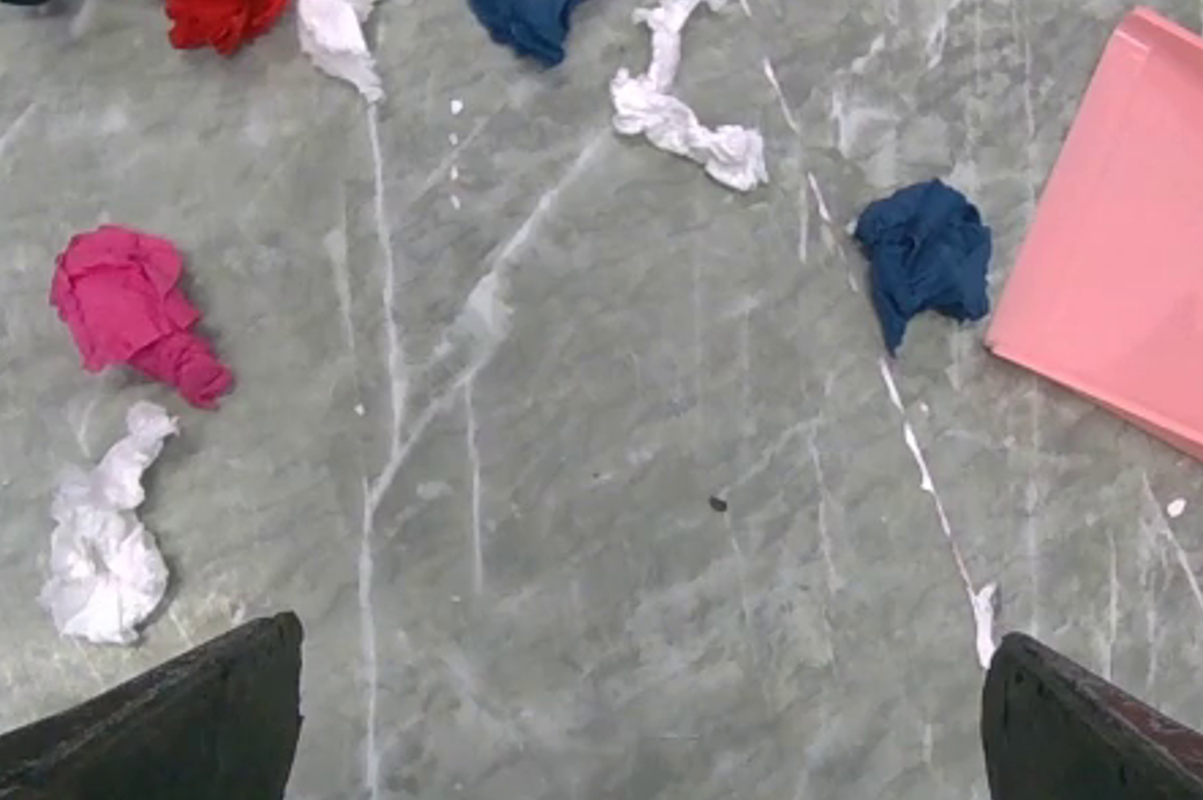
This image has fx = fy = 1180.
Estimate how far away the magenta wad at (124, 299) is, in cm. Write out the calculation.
Real span ≈ 4.3 cm
Edges: (96, 229), (159, 383)
Span in pixels = √((159 - 96)² + (383 - 229)²) = 166 px
Depth = focal length · real span / span in pixels = 1180 · 4.3 / 166 = 30.6 cm
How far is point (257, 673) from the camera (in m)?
0.135
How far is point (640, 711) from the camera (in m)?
0.330
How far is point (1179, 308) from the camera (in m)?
0.403
